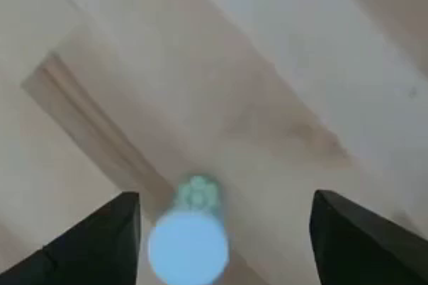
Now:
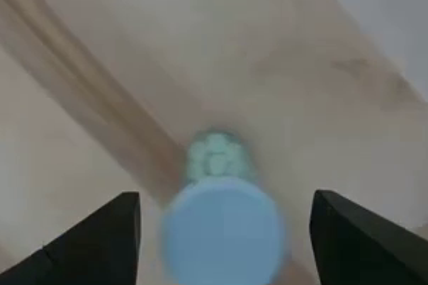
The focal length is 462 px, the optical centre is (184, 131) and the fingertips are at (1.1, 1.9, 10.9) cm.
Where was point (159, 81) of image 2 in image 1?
[156, 137]
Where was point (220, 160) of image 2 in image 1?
[199, 196]
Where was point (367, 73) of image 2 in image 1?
[308, 134]
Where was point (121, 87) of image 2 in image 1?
[128, 140]
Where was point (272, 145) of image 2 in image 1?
[238, 185]
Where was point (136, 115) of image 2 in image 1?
[139, 160]
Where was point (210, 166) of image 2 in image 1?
[192, 199]
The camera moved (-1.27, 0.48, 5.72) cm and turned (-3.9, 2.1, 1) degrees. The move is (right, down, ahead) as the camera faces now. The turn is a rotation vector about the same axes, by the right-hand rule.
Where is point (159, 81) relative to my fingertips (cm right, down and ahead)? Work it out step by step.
Match in image 1: (156, 137)
Lens distortion: small
Without the rotation = (156, 137) rotated by (3.9, -2.1, -1) degrees = (139, 106)
Disparity in y = 106 - 81 = 25 px
Pixels from centre = 106 - 131 = -25 px
Depth = (focal length * move down - pixels from centre * move ahead) / disparity = (462 * 0.48 - (-25) * 5.72) / 25 = (221.76 - (-143)) / 25 = 364.76 / 25 = 14.6 cm
Right of the camera = (x - centre x) * depth / focal length = (159 - 184) * 14.6 / 462 = -0.8 cm
Down from the camera = (y - centre y) * depth / focal length = (81 - 131) * 14.6 / 462 = -1.6 cm
Offset = (right, down, depth) - fingertips = (-0.8, -1.6, 14.6) - (1.1, 1.9, 10.9) = (-1.9, -3.5, 3.7) cm
Is that point where the fingertips would close? no
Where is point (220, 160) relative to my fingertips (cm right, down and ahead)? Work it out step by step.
Match in image 1: (199, 196)
Lens distortion: small
Without the rotation = (199, 196) rotated by (3.9, -2.1, -1) degrees = (183, 164)
Disparity in x = 183 - 220 = -37 px
Pixels from centre = 183 - 184 = -1 px
Depth = (focal length * move right - pixels from centre * move ahead) / disparity = (462 * (-1.27) - (-1) * 5.72) / (-37) = (-586.74 - (-5.72)) / (-37) = -581.02 / (-37) = 15.7 cm
Right of the camera = (x - centre x) * depth / focal length = (220 - 184) * 15.7 / 462 = 1.2 cm
Down from the camera = (y - centre y) * depth / focal length = (160 - 131) * 15.7 / 462 = 1.0 cm
Offset = (right, down, depth) - fingertips = (1.2, 1.0, 15.7) - (1.1, 1.9, 10.9) = (0.1, -0.9, 4.8) cm
Is that point where the fingertips would close? no
